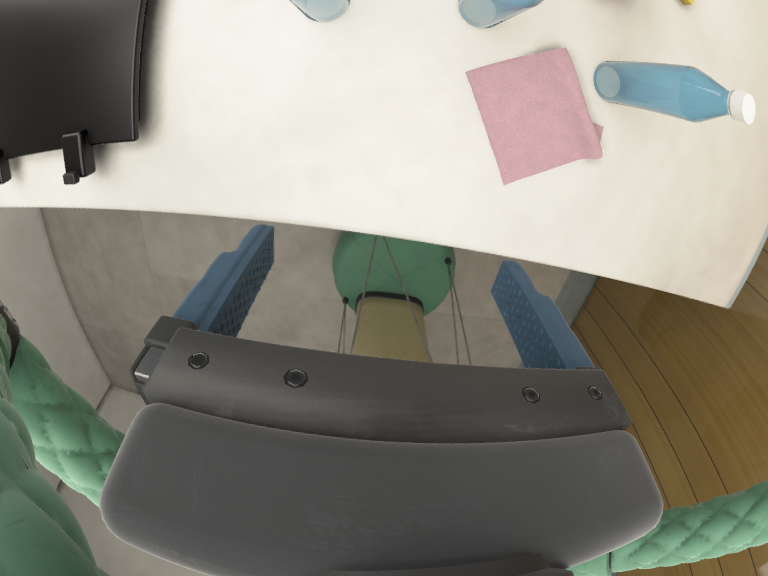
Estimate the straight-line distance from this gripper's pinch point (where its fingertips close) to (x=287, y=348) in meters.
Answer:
0.094

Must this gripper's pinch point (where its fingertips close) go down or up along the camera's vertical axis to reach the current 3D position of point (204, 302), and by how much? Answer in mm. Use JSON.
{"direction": "down", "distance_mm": 18}

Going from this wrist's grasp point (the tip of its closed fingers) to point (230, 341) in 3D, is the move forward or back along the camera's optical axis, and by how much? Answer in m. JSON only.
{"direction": "back", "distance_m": 0.090}

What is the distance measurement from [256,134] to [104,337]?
2523mm

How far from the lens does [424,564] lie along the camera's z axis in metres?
0.033

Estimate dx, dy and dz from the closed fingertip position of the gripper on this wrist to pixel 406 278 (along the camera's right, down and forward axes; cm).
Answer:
(8.8, -2.5, 114.7)

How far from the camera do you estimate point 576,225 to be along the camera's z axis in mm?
480

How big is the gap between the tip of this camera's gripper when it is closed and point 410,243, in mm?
1076

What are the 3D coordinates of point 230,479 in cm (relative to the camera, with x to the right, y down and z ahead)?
(-2.3, 2.9, 3.8)

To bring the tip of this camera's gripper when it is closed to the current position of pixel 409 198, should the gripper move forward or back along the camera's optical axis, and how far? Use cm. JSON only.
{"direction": "forward", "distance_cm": 30.7}

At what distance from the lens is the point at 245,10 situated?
290mm

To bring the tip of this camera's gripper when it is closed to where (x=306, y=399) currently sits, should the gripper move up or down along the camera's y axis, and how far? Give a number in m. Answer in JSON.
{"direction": "down", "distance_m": 0.034}

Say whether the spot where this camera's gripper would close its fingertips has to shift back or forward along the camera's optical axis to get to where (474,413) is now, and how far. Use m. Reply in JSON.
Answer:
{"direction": "back", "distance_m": 0.094}

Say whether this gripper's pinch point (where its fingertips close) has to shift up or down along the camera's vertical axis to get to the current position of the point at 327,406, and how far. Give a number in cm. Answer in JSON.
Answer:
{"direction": "down", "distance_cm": 3.5}

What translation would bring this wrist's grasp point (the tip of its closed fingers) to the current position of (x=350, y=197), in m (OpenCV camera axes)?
(-0.052, -0.119, 0.305)

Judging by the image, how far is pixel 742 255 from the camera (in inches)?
19.74

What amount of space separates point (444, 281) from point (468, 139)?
93.0 centimetres

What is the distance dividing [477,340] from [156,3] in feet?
6.339

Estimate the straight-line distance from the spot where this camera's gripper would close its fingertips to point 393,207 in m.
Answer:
0.332

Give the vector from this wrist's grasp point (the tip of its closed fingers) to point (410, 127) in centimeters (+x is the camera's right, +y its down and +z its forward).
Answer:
(3.3, -20.5, 24.7)
